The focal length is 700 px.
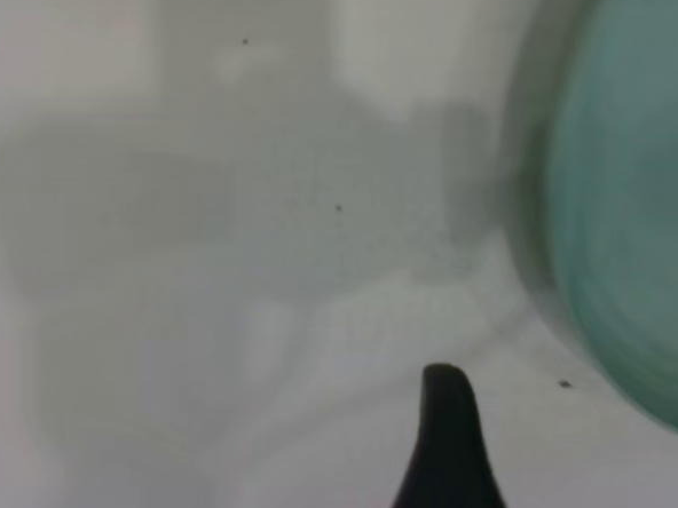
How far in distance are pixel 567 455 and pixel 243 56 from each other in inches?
7.24

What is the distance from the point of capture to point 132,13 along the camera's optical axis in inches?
7.41

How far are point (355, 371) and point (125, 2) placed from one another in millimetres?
132

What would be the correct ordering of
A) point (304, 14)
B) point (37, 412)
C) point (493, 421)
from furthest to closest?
point (493, 421) → point (37, 412) → point (304, 14)

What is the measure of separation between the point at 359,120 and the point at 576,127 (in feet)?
0.216

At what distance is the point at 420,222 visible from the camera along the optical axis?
0.723 feet

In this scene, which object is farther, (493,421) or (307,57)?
(493,421)

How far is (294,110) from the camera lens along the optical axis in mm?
203

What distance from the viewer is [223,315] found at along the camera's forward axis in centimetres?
22.0

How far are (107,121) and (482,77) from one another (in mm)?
109

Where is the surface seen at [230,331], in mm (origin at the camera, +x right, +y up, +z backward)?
(-34, -25, -223)

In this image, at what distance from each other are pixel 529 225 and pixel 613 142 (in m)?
0.035

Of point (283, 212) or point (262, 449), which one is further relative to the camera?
point (262, 449)

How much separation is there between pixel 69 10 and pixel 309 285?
102 mm

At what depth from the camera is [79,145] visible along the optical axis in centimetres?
19.7

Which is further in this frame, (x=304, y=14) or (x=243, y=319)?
(x=243, y=319)

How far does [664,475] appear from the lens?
0.273 metres

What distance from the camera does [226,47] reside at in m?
0.195

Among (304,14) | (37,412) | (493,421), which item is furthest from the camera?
(493,421)

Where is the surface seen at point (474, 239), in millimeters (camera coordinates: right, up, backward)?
(44, 5, -225)

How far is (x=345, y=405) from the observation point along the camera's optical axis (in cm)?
23.9

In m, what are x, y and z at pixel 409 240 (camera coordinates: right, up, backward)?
(0.022, 0.004, -0.222)

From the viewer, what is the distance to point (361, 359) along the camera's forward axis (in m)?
0.234
